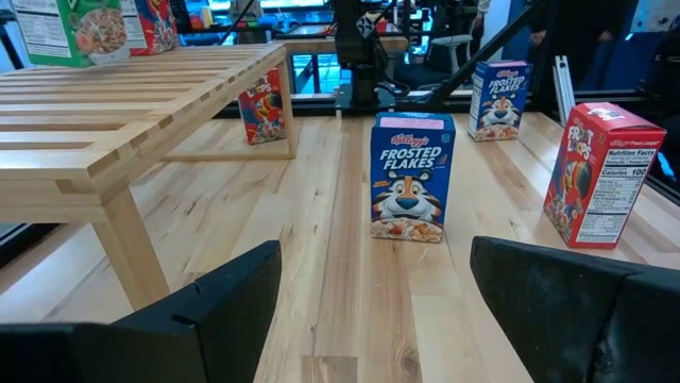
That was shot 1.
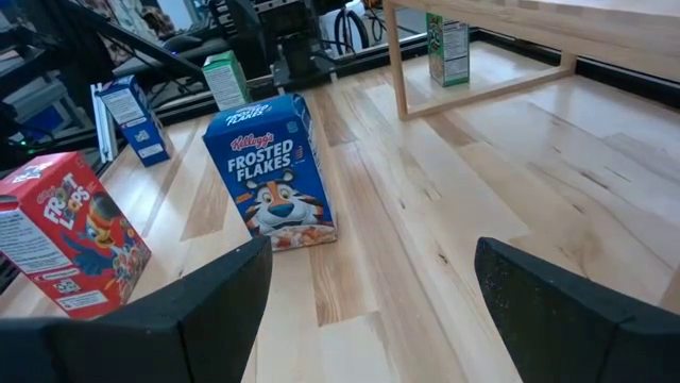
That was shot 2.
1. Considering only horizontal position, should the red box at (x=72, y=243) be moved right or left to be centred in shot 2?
Right
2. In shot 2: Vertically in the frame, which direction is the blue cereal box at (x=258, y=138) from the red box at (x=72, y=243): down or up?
Up
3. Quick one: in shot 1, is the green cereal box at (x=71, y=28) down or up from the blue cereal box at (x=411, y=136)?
Up
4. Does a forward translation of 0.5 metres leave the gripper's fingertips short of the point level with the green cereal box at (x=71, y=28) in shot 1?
Nope
